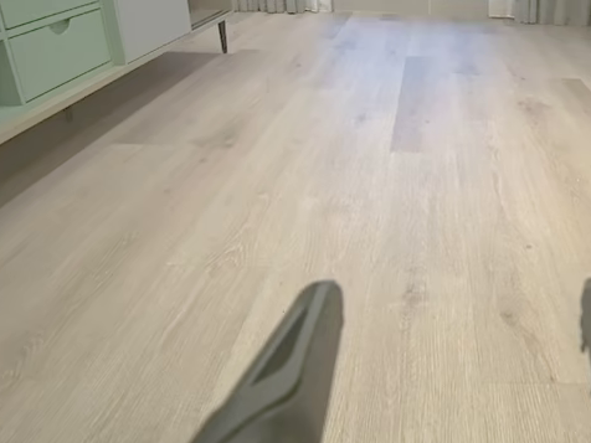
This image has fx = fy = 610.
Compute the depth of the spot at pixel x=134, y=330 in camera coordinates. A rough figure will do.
Roughly 102 centimeters.
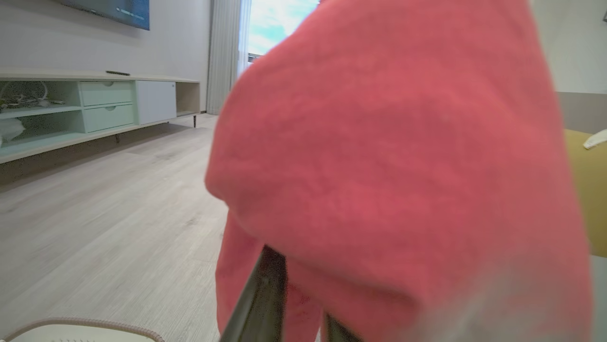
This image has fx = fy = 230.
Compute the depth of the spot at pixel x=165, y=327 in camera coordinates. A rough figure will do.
Roughly 59 centimeters.
